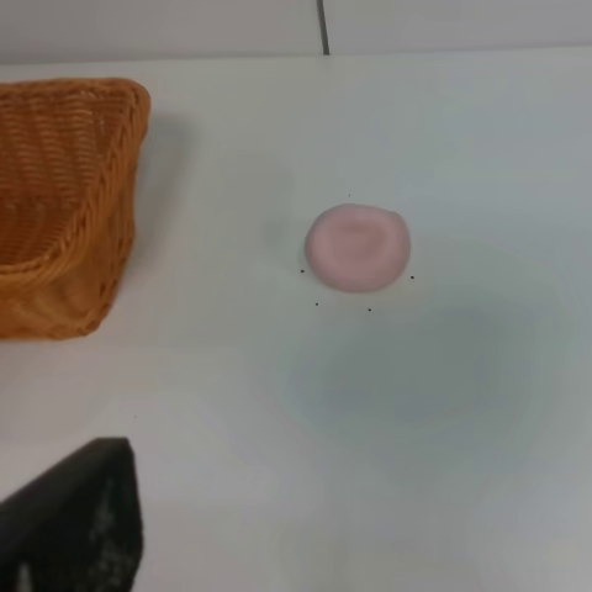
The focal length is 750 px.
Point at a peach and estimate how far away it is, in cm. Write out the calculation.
Location: (357, 244)
Edge pixels: (305, 248), (410, 248)
Size in the image = 410 − 305 = 105 px
Physical size ≈ 7.0 cm
Depth = focal length × physical size ÷ size in the image = 750 × 7.0 ÷ 105 = 50.0 cm
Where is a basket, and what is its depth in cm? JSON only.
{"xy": [63, 205], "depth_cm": 55.6}
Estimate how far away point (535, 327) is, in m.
0.474
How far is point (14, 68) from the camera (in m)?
0.721
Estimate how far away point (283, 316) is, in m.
0.484
